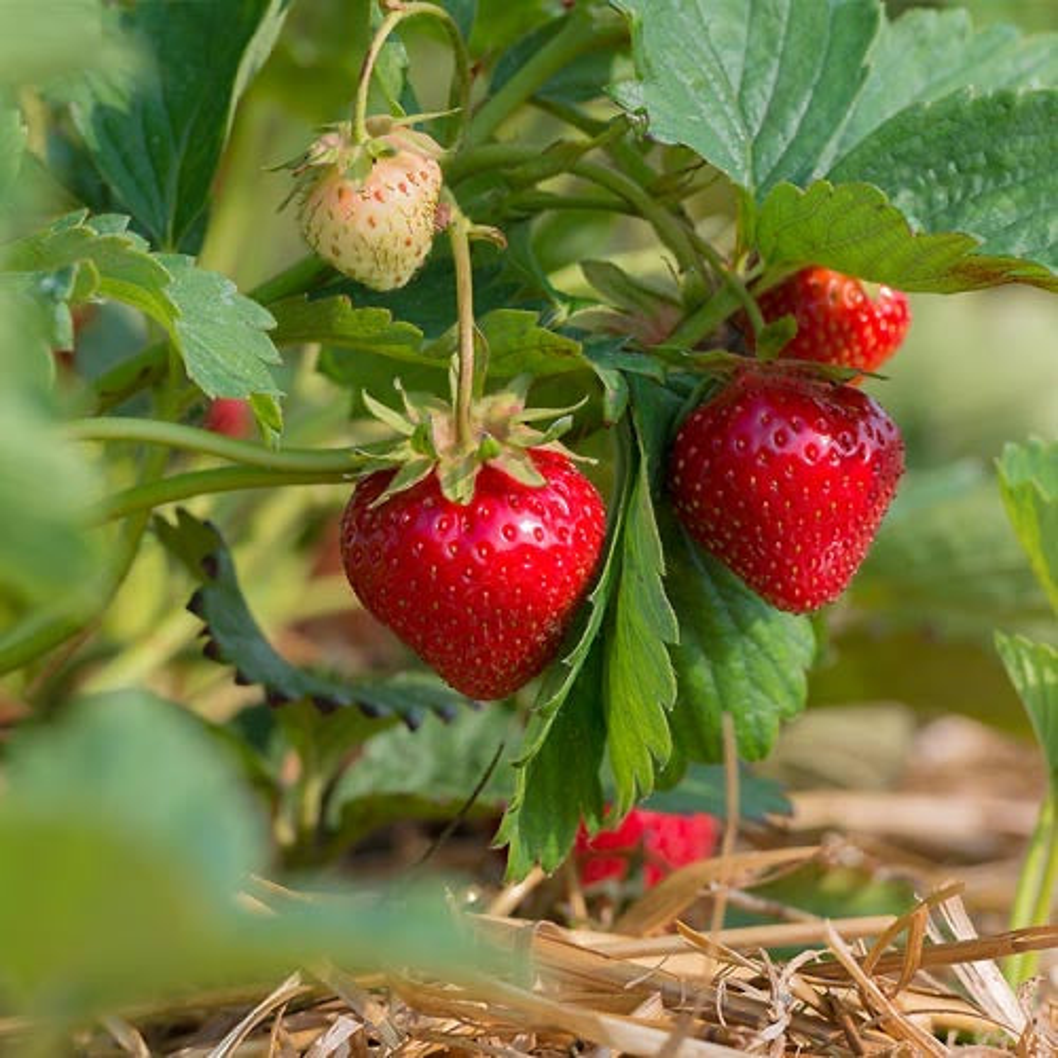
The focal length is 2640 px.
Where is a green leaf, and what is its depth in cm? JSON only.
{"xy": [566, 726], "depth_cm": 37.6}
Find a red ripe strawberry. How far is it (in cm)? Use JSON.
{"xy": [477, 568], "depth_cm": 36.0}
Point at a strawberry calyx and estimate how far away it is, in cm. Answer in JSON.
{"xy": [470, 453], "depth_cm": 36.0}
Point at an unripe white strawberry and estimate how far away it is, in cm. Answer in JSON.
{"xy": [371, 204], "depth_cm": 34.8}
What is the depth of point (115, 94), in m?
0.416
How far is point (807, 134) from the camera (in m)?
0.382
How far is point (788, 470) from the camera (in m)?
0.380
